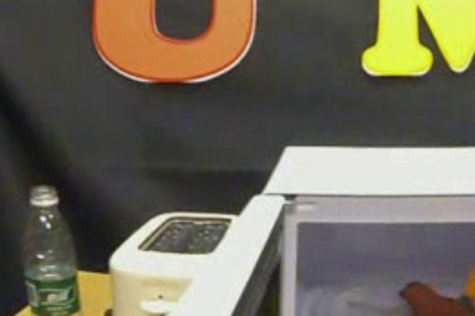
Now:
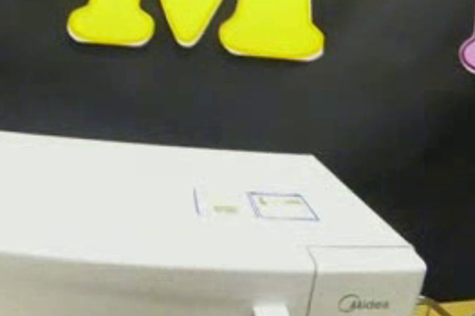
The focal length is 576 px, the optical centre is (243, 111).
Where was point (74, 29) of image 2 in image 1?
[368, 65]
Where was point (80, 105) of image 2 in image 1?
[377, 127]
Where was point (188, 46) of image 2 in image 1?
[460, 71]
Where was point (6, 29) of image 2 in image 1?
[306, 69]
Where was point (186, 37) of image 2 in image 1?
[458, 64]
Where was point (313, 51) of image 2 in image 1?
out of view
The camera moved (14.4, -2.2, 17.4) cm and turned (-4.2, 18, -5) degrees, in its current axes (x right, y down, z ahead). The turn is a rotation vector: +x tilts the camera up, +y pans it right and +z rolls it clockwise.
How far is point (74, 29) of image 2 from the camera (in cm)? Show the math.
Same point in image 1: (368, 65)
Lens distortion: too large to triangulate
Depth ~ 69.8 cm
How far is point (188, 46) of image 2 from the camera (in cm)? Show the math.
Same point in image 1: (460, 71)
Lens distortion: too large to triangulate
Depth ~ 73.4 cm
